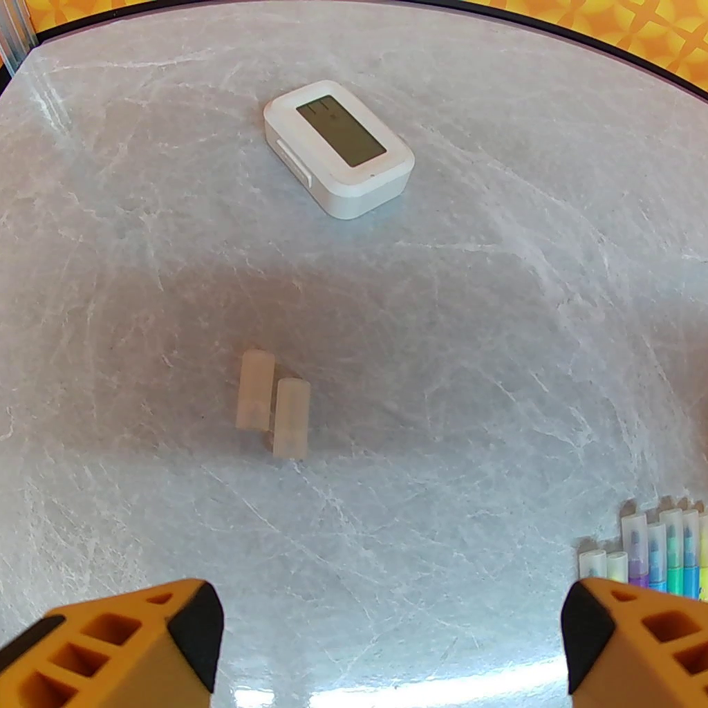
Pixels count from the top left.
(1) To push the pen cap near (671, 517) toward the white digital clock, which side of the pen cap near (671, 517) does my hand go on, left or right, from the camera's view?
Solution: right
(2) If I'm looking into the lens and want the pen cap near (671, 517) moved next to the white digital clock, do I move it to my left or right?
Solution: right
